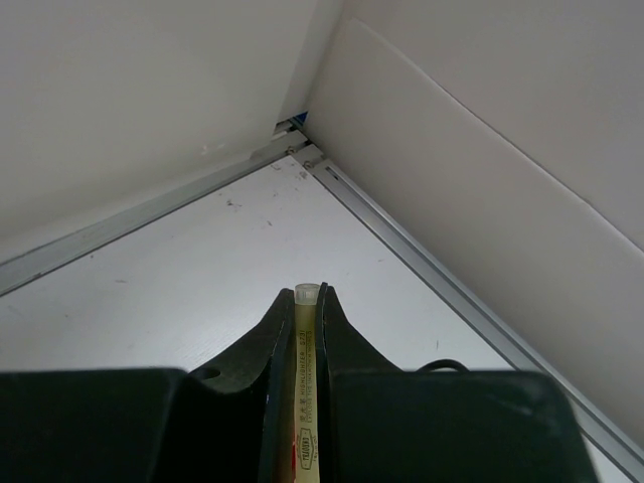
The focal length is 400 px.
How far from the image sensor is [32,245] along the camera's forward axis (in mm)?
315

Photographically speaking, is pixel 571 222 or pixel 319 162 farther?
pixel 319 162

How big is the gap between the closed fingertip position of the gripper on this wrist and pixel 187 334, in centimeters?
20.8

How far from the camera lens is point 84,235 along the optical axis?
1.104ft

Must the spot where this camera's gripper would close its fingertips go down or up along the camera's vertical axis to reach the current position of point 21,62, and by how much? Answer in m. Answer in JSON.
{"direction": "up", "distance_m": 0.118}

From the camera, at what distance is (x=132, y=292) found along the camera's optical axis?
32.3 centimetres

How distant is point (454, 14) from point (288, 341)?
383mm

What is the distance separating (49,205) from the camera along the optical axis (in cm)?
30.1

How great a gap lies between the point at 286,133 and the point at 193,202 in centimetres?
18.6

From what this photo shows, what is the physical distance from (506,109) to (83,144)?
14.38 inches

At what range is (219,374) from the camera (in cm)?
7.1

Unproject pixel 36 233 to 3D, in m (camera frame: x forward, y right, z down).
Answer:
(0.312, -0.228, -0.008)

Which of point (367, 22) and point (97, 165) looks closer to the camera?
point (97, 165)

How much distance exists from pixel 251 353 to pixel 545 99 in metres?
0.376

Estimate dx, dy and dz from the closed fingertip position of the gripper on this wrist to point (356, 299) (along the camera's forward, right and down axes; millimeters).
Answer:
(250, 38, 36)

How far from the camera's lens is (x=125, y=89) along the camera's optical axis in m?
0.276

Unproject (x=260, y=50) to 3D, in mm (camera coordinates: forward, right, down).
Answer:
(354, -57, -173)

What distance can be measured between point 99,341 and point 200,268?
0.326ft

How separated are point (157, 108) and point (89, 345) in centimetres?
18.8

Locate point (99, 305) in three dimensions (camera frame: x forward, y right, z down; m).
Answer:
(0.308, -0.176, 0.048)

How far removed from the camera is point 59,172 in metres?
0.286

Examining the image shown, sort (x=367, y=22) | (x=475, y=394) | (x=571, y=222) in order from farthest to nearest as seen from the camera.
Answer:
(x=367, y=22), (x=571, y=222), (x=475, y=394)

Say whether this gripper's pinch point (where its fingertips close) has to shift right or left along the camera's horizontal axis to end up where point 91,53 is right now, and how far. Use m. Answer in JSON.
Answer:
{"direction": "left", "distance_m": 0.136}

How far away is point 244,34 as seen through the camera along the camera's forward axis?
32.5 cm

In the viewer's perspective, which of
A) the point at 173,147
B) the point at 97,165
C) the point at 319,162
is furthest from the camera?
the point at 319,162

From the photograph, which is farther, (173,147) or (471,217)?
(471,217)

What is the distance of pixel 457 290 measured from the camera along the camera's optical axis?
0.479m
